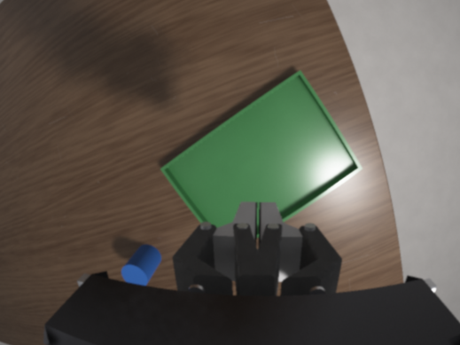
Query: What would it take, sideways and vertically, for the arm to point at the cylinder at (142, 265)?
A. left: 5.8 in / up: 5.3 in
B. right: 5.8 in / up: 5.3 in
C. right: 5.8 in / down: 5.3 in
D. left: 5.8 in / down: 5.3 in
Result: D
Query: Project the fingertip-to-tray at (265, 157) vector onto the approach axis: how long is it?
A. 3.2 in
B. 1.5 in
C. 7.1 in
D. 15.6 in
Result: C
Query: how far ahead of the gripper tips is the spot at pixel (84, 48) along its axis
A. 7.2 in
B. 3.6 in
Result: A
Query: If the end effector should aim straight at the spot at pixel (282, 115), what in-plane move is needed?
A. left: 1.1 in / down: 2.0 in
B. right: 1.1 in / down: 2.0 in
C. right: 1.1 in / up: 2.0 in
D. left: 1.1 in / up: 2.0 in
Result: C
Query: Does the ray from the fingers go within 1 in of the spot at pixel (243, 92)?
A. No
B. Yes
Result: A
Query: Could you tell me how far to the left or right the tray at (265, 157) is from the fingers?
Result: Right: 0.3 in.
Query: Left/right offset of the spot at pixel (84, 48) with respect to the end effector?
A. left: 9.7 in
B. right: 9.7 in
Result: A
